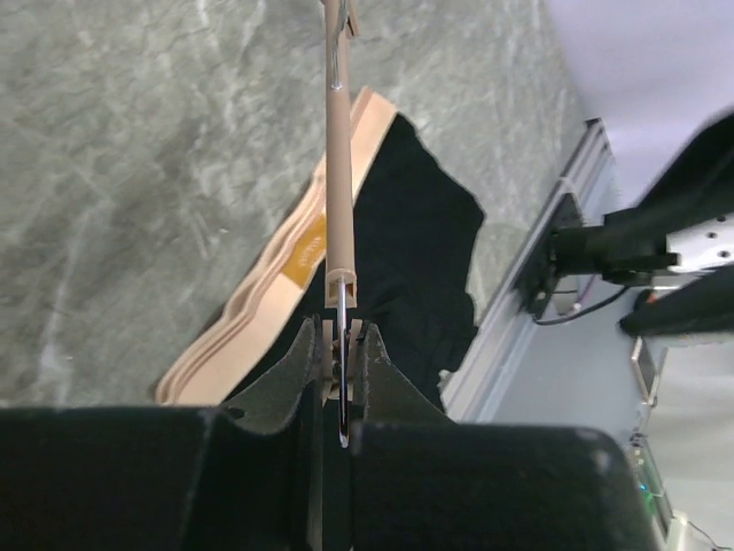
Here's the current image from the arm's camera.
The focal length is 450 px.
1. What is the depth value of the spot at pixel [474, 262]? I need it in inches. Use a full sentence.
The spot at pixel [474, 262] lies at roughly 19 inches from the camera.
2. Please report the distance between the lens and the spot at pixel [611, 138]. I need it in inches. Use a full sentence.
The photo places the spot at pixel [611, 138] at a depth of 30 inches.
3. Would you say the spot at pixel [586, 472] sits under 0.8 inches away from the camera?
no
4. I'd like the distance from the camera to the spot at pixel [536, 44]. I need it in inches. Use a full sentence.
Along the camera's viewing axis, the spot at pixel [536, 44] is 24 inches out.
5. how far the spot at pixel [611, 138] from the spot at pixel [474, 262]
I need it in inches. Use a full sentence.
The 3D distance between the spot at pixel [611, 138] and the spot at pixel [474, 262] comes to 18 inches.
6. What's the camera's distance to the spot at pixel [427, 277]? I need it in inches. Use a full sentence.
The distance between the lens and the spot at pixel [427, 277] is 17 inches.
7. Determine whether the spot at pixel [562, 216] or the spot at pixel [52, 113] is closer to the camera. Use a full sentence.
Between the spot at pixel [52, 113] and the spot at pixel [562, 216], the nearer to the camera turns out to be the spot at pixel [52, 113].
